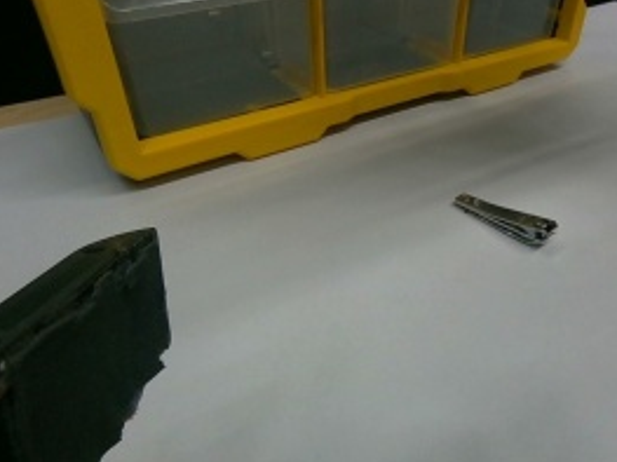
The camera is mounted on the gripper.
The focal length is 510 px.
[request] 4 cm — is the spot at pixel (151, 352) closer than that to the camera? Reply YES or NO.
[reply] NO.
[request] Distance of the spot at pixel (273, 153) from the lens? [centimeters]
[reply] Somewhere near 33.2 cm.
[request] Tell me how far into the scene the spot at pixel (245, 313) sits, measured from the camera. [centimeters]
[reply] About 22.4 cm.
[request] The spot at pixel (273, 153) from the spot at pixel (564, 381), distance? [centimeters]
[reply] roughly 21.8 cm
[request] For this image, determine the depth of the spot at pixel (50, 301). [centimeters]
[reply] Somewhere near 7.0 cm.
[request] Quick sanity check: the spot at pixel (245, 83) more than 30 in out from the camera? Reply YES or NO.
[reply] NO.
